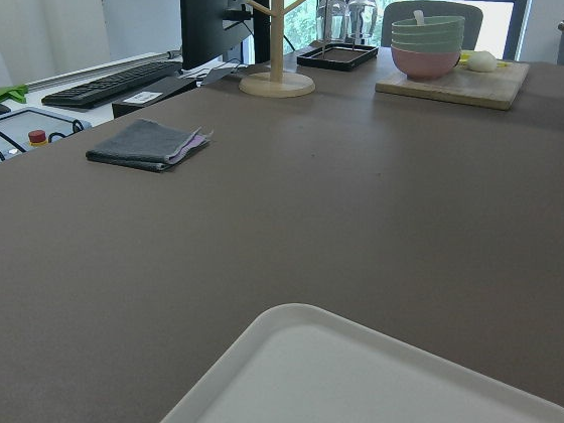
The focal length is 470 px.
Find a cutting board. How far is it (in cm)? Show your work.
Location: (494, 90)
Endpoints: (376, 86), (520, 86)
Size in pixels = 520 - 376 = 144 px
Actual size ≈ 26.3 cm
Depth = focal length × actual size / size in pixels = 470 × 26.3 / 144 = 85.8 cm
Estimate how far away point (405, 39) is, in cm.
86.8
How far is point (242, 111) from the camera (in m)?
0.789
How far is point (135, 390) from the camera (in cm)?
29.3
